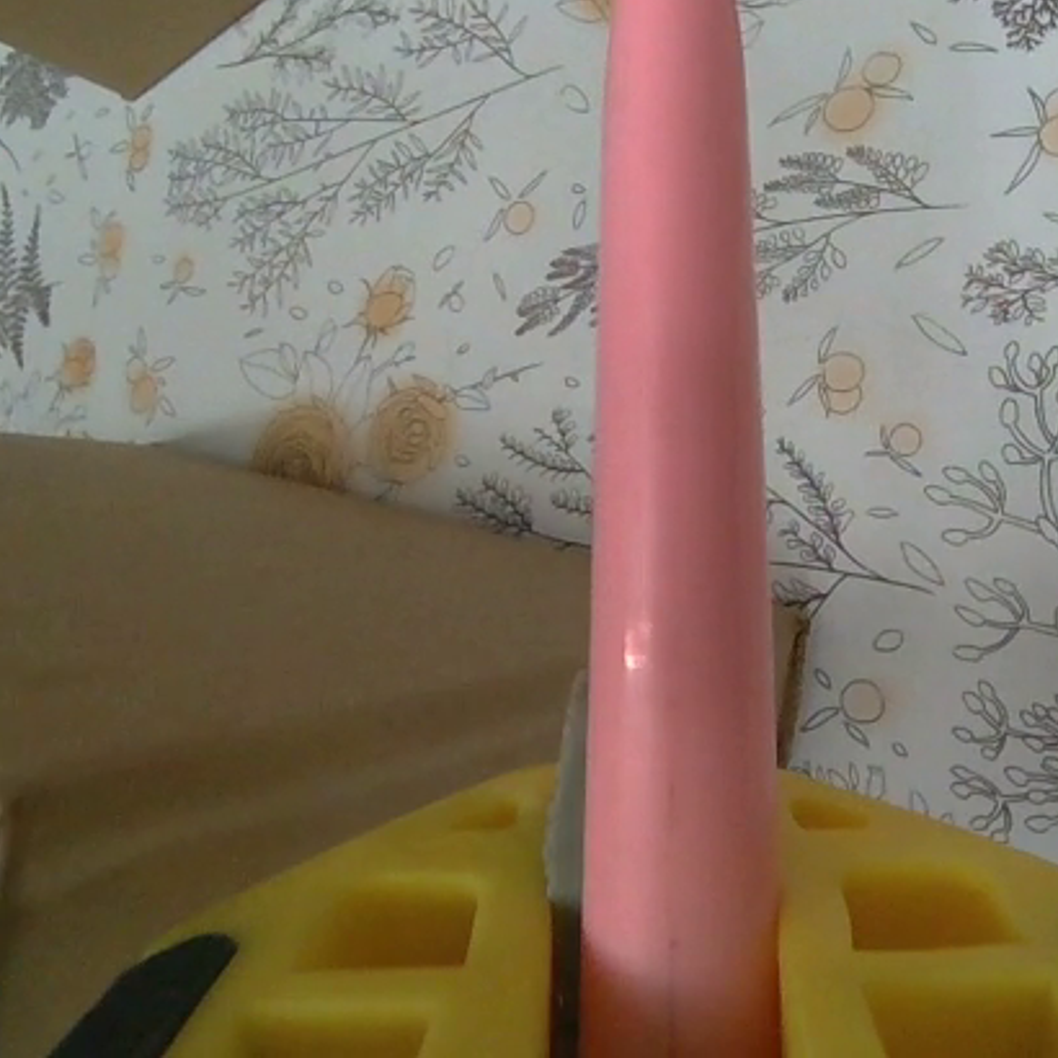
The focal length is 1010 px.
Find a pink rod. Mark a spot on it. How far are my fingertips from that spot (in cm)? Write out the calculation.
Where the fingertips would meet: pixel (662, 821), depth ≈ 9.3 cm
Pink rod: pixel (679, 974), depth ≈ 5.9 cm
Forward = object depth - fingertip depth = 5.9 - 9.3 = -3.4 cm
Right of the fingertips ≈ 0.1 cm
Down from the fingertips ≈ -0.4 cm
Total distance = sqrt(forward^2 + right^2 + down^2) = sqrt((-3.4)^2 + 0.1^2 + (-0.4)^2) = 3.4 cm
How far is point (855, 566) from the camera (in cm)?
21.3
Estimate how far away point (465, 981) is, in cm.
6.0
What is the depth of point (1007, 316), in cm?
20.5
